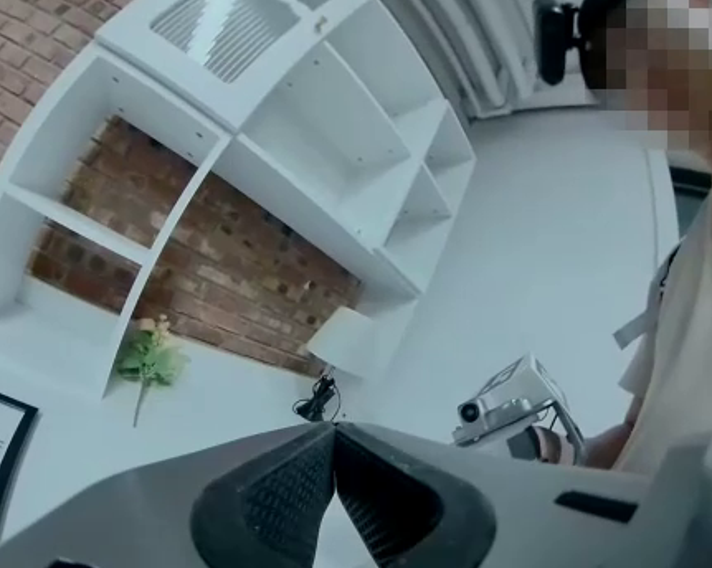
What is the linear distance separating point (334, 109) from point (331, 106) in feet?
0.043

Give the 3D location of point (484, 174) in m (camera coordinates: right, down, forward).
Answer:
(0.722, -0.616, 1.290)

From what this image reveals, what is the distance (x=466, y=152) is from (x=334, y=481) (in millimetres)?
1100

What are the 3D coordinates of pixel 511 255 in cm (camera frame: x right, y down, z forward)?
(67.7, -13.3, 101.8)

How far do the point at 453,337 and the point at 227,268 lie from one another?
880 mm

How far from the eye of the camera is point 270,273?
760 mm

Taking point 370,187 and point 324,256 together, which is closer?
point 370,187

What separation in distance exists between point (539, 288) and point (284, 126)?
1058 mm

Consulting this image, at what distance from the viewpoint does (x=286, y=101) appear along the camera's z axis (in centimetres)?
62.4

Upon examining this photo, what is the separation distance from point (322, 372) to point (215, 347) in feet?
1.534

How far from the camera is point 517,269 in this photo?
3.188ft

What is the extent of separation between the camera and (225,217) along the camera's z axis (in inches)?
24.97

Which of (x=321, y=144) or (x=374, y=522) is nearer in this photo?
(x=374, y=522)

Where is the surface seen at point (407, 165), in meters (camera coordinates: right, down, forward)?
(0.148, -0.336, 0.682)

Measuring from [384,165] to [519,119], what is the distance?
1285 mm

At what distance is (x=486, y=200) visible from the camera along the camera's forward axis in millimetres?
1212

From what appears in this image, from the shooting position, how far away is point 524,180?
1.126 m

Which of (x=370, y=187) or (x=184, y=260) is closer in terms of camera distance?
(x=184, y=260)

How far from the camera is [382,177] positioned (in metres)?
0.720

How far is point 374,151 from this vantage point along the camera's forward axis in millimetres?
719

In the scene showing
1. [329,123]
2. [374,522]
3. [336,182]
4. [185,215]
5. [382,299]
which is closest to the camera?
[374,522]

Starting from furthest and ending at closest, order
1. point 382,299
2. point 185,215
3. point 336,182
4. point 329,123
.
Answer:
1. point 382,299
2. point 336,182
3. point 329,123
4. point 185,215

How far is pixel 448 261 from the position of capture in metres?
1.182
